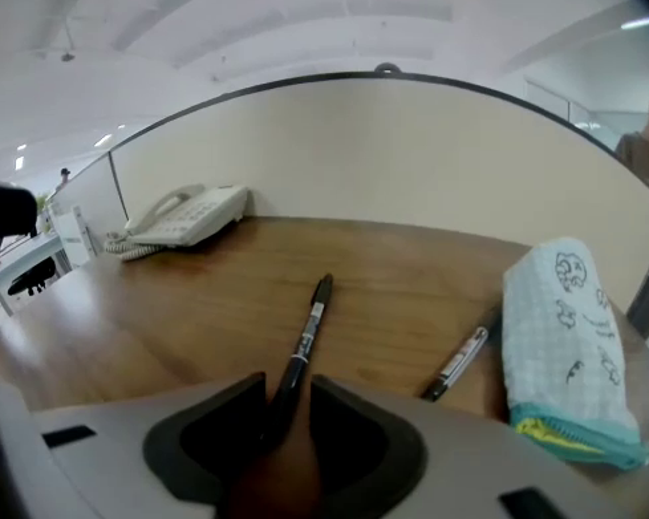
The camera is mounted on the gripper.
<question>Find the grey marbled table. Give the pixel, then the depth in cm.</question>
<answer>I don't see the grey marbled table anywhere in the frame.</answer>
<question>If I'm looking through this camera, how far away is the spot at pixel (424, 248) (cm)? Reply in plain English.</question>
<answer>Its depth is about 27.8cm.</answer>
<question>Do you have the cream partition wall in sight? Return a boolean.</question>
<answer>True</answer>
